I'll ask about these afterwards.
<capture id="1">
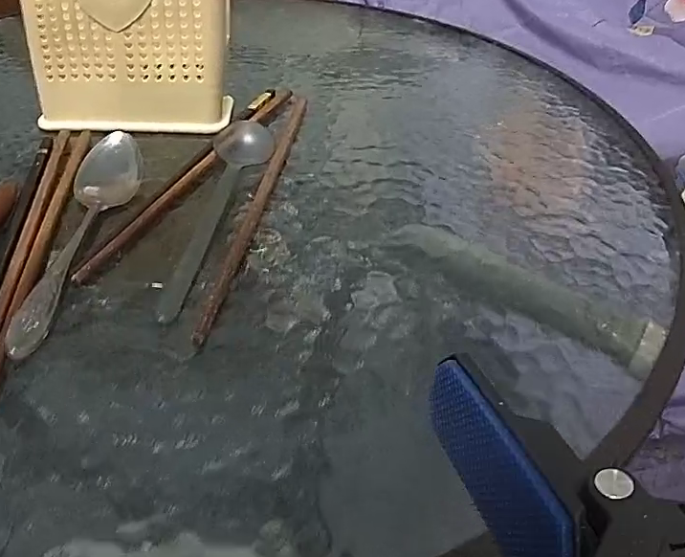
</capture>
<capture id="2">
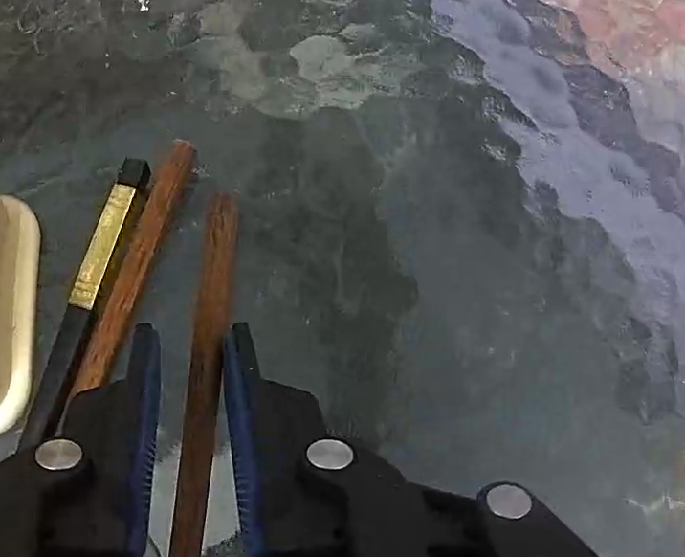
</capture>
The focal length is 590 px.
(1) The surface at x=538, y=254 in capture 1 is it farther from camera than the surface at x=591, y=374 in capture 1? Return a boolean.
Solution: True
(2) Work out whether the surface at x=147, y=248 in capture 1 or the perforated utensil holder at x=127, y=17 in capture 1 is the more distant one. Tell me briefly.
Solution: Probably the perforated utensil holder at x=127, y=17 in capture 1.
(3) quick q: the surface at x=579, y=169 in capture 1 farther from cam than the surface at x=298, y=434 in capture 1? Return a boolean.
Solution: True
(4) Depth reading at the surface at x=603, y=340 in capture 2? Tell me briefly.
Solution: Estimated at 14.4 cm.
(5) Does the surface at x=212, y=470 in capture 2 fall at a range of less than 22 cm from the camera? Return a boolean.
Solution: True
